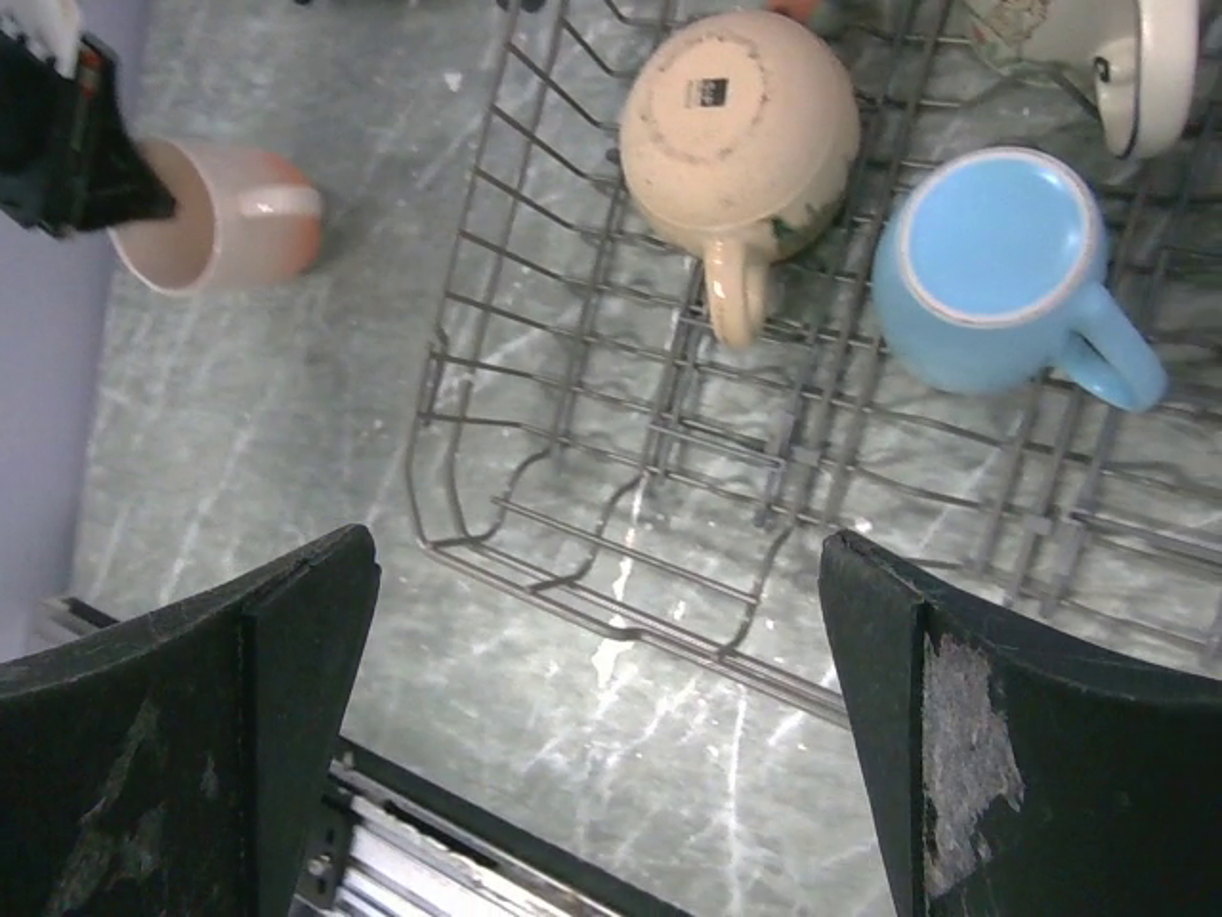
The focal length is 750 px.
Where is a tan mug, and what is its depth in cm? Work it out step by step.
Location: (739, 128)
Endpoints: (628, 97), (826, 225)
Span in the image = sqrt((826 - 628)**2 + (225 - 97)**2) = 236 px
Physical span ~ 9.8 cm
Depth = focal length * physical span / span in the image = 750 * 9.8 / 236 = 31.1 cm
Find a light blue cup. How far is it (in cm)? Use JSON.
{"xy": [990, 258], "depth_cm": 23.5}
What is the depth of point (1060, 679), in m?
0.074
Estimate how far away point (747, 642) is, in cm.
38.2
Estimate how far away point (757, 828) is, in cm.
37.9
